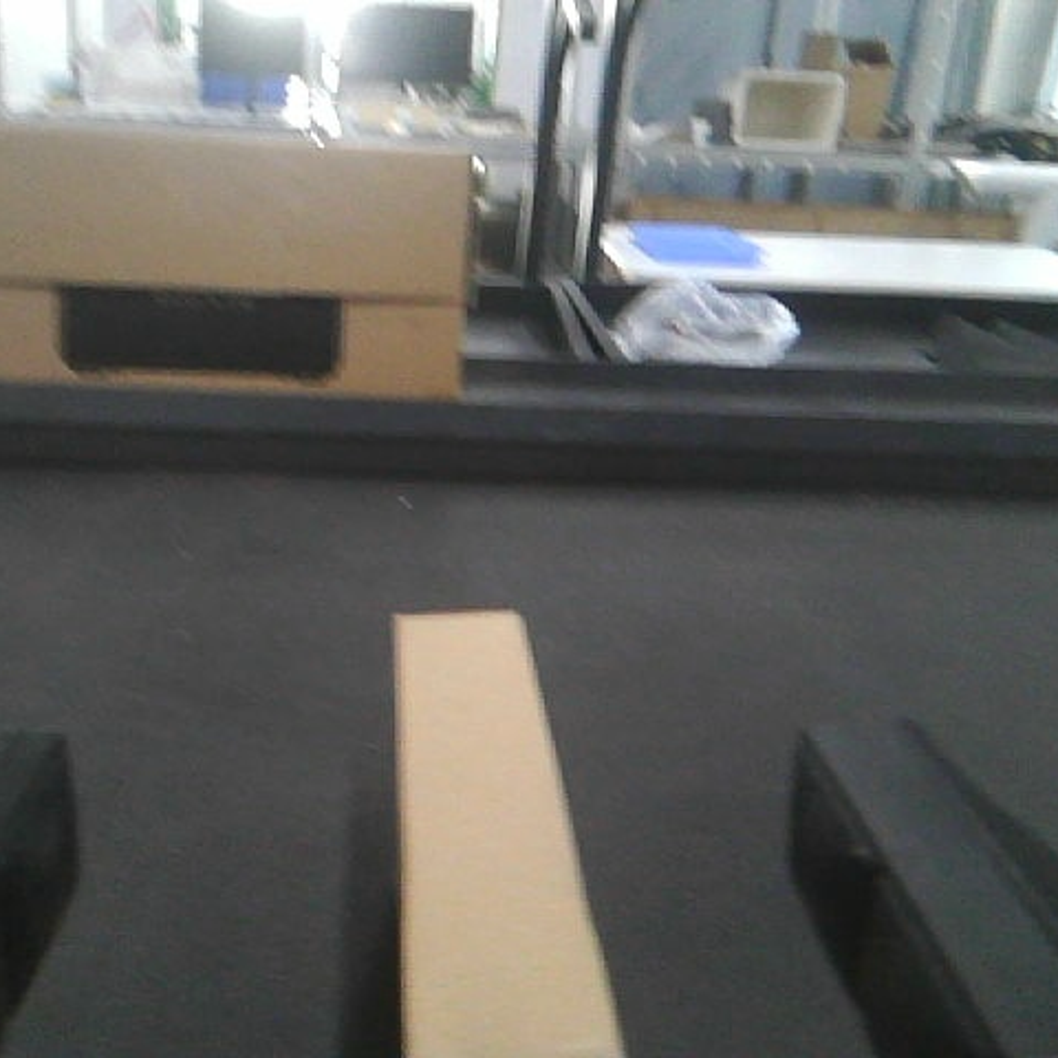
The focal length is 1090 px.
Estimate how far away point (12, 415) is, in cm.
92.1
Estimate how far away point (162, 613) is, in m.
0.73
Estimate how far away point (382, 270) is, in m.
0.92
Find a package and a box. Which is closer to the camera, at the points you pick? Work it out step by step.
Package: at (686, 320), depth ≈ 163.1 cm
Box: at (148, 254), depth ≈ 90.3 cm
Comparison: 90.3 < 163.1
Closer: box
